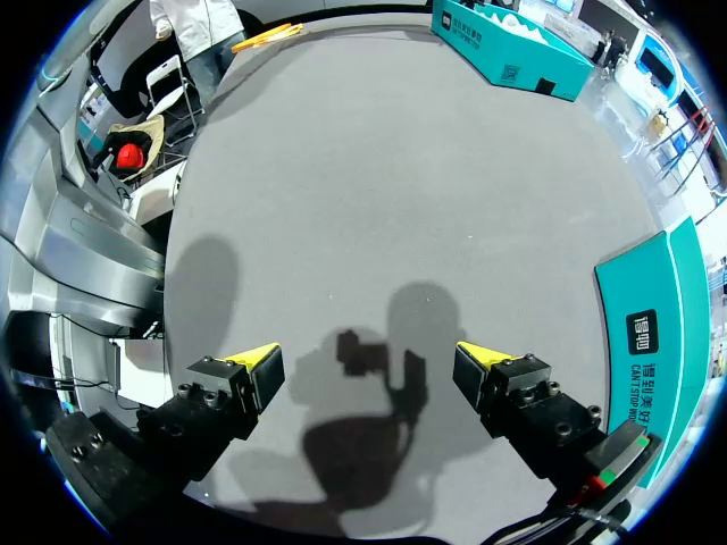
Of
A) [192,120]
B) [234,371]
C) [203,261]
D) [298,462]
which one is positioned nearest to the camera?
[234,371]

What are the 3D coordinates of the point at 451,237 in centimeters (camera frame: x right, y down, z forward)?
(9.2, -2.6, 25.6)

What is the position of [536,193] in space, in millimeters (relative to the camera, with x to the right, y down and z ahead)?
(236, -95, 269)

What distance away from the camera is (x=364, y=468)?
18.5 cm

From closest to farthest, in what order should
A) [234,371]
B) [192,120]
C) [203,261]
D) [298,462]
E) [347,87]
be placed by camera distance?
[234,371]
[298,462]
[203,261]
[347,87]
[192,120]

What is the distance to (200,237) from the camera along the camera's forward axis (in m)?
0.277

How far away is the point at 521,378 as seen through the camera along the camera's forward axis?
5.9 centimetres

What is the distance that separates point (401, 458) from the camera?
18.7 centimetres

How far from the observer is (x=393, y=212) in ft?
0.883

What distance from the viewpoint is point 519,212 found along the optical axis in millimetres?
261

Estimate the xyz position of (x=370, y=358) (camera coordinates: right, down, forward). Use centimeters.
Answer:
(0.2, 9.5, 22.4)

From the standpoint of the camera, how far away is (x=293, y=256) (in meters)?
0.261

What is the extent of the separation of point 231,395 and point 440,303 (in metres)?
0.211

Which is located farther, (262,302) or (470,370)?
(262,302)

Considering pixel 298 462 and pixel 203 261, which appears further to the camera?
pixel 203 261

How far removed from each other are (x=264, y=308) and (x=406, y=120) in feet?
1.053

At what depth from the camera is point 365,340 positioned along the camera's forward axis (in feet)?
0.753

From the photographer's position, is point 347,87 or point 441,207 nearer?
point 441,207

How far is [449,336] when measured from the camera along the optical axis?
0.225m

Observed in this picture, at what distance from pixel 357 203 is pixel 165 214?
28.37 inches

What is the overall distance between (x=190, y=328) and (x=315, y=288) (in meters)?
0.183

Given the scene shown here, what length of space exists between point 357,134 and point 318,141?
2.21 inches
